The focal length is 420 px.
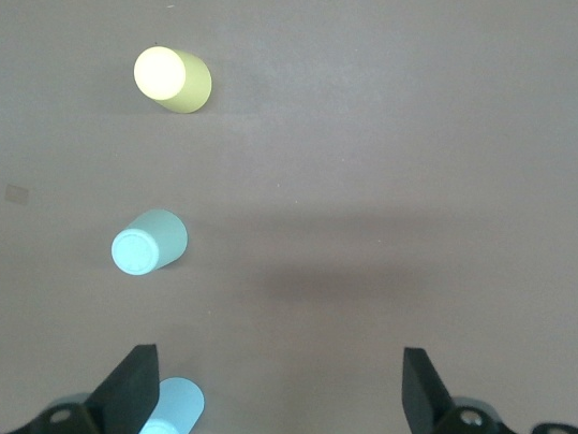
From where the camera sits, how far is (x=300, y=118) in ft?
1.752

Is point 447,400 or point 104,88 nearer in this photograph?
point 447,400

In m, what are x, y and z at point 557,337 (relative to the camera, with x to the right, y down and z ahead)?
(0.379, 0.171, 0.566)

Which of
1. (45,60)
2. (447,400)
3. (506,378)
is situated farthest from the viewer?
(506,378)

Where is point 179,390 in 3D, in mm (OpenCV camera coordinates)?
(-152, 242, 594)

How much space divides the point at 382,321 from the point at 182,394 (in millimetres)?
296

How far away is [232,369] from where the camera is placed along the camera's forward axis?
1.984 ft

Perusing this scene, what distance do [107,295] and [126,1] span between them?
390 millimetres

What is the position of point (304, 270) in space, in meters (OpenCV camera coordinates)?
(0.021, 0.072, 0.571)

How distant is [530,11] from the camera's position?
49.1cm

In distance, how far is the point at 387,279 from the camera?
0.566m

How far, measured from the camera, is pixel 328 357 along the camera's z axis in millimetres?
592

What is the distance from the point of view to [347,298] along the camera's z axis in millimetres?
574

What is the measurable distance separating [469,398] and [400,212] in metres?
0.295

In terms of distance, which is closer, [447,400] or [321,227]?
[447,400]

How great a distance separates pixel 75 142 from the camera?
21.98 inches

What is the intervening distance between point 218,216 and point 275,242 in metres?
0.084

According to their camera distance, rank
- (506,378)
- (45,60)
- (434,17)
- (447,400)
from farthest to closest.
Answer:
(506,378), (45,60), (434,17), (447,400)

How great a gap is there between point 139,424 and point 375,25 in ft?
1.657

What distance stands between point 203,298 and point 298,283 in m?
0.135

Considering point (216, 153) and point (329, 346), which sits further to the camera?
point (329, 346)

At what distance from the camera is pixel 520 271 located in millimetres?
552

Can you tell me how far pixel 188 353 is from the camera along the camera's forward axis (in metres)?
0.605
